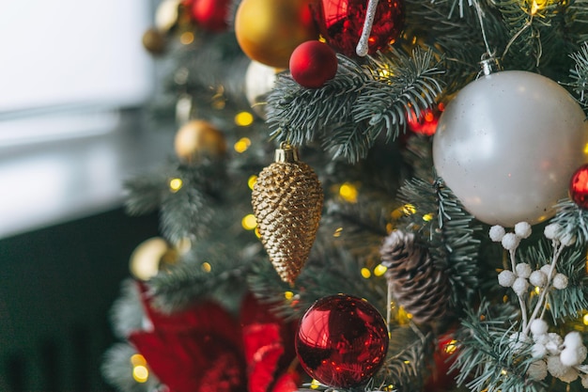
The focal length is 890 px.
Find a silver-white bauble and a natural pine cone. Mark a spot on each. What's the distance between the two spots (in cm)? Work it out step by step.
Silver-white bauble: pixel (258, 86), depth ≈ 76.0 cm
Natural pine cone: pixel (415, 278), depth ≈ 61.9 cm
Offset across the image ≈ 19.1 cm
Depth offset = 76.0 − 61.9 = 14.1 cm
Straight-line distance = √(offset across the image² + depth offset²) = √(19.1² + 14.1²) = 23.7 cm
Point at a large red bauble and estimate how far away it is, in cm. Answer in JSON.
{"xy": [342, 340], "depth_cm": 57.2}
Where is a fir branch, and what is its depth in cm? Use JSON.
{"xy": [356, 102], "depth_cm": 59.2}
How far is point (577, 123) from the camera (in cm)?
55.6
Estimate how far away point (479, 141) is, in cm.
55.8
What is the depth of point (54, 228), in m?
0.914
